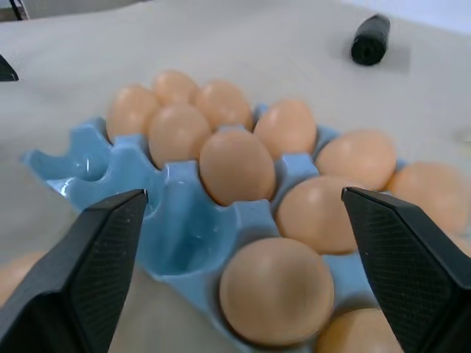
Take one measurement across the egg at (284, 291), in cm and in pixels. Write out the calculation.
Physical size ≈ 4.5 cm
Opposite edges: (219, 291), (334, 291)
Size in the image = 334 - 219 = 115 px
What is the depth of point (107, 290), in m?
0.070
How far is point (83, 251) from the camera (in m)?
0.061
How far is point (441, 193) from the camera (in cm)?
14.8
